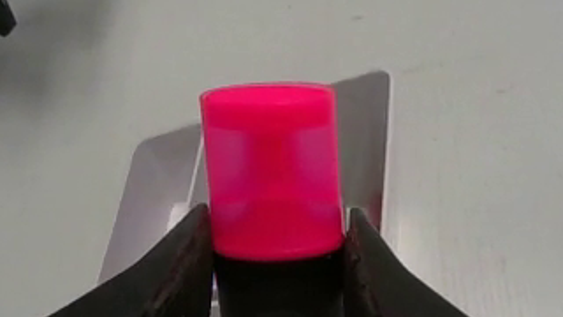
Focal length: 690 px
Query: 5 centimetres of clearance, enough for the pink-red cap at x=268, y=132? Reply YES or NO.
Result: YES
